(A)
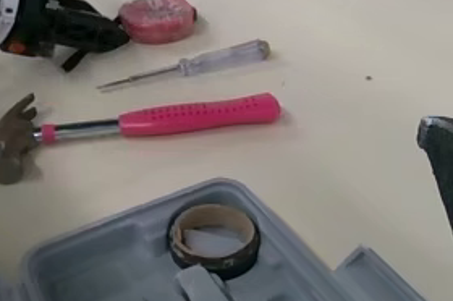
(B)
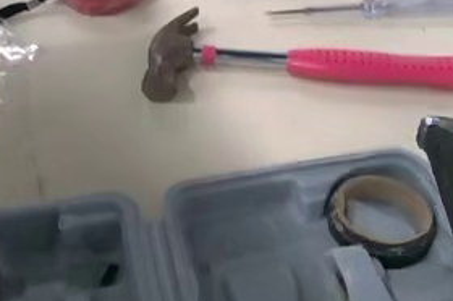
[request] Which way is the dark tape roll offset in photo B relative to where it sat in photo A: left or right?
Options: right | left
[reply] right
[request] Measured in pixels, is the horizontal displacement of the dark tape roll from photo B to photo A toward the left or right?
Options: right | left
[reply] left
